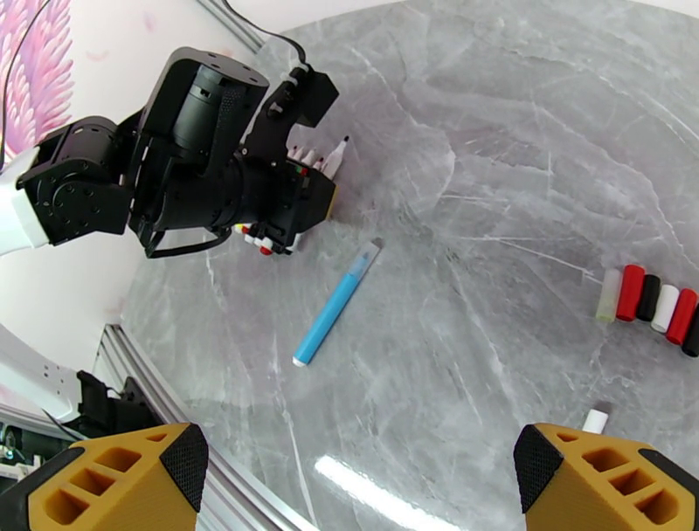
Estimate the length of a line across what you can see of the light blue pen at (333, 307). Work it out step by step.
Real span ~ 14.1 cm
Edge pixels: (297, 366), (377, 239)
Span in the image = sqrt((377 - 297)**2 + (366 - 239)**2) = 150 px
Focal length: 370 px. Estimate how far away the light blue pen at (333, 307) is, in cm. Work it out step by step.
Depth = focal length * real span / span in the image = 370 * 14.1 / 150 = 34.8 cm
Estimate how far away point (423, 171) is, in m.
0.350
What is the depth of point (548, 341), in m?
0.239
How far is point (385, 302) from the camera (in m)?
0.323
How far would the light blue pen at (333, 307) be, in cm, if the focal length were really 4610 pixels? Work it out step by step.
Depth = focal length * real span / span in the image = 4610 * 14.1 / 150 = 433.3 cm
